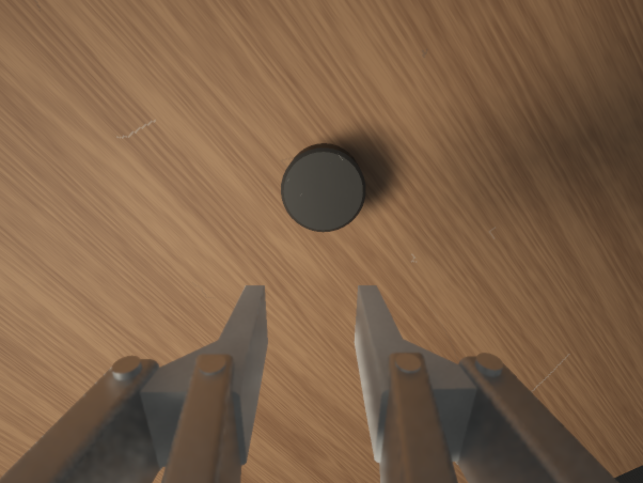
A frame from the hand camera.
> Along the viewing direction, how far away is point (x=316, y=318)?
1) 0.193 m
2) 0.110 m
1
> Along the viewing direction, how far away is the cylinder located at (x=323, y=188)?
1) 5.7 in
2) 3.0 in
1
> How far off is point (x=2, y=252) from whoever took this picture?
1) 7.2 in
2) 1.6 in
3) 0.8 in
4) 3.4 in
1
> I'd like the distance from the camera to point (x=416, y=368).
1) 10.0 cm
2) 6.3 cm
2
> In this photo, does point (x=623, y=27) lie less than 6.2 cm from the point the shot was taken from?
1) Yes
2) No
2
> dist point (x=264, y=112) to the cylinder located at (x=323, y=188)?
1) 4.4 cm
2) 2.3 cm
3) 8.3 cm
1
